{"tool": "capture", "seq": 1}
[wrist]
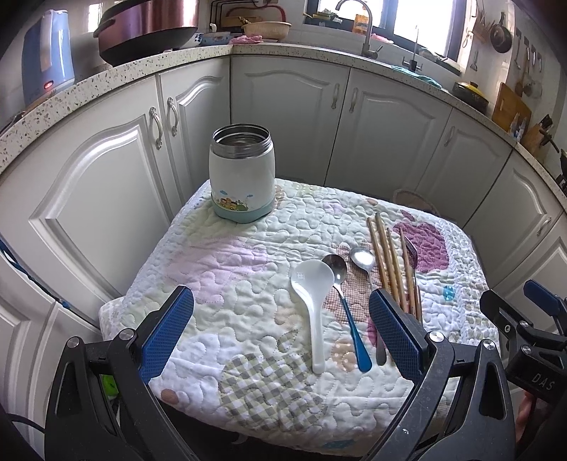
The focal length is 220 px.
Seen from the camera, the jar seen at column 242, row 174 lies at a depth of 27.6 cm.
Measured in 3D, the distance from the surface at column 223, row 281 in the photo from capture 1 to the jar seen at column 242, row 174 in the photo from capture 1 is 14.1 cm.
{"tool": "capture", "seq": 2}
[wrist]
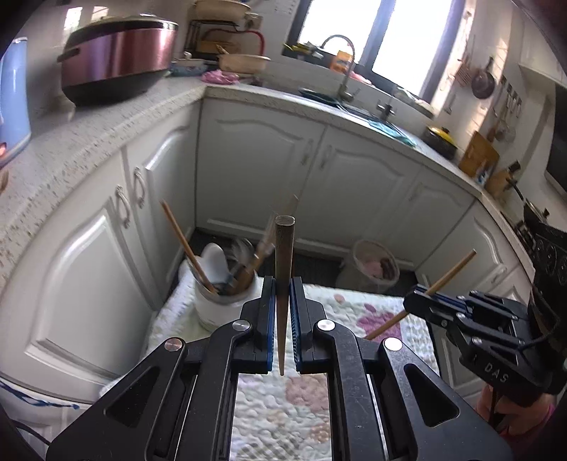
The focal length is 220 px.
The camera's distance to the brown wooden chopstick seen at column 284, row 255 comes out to 10.2 cm.
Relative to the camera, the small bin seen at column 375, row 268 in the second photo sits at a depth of 101.1 cm.
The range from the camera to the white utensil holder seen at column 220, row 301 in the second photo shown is 26.5 cm.
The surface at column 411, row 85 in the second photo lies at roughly 105.8 cm from the camera.
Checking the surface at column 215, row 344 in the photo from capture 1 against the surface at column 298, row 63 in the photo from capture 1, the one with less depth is the surface at column 215, row 344 in the photo from capture 1.
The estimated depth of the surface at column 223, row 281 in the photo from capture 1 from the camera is 26.8 cm.
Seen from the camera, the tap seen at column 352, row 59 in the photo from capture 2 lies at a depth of 81.0 cm.
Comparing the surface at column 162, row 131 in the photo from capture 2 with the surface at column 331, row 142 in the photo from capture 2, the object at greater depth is the surface at column 331, row 142 in the photo from capture 2.
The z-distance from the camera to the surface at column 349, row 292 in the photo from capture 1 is 27.2 cm.
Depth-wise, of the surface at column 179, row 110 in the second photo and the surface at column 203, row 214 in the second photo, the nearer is the surface at column 179, row 110 in the second photo.
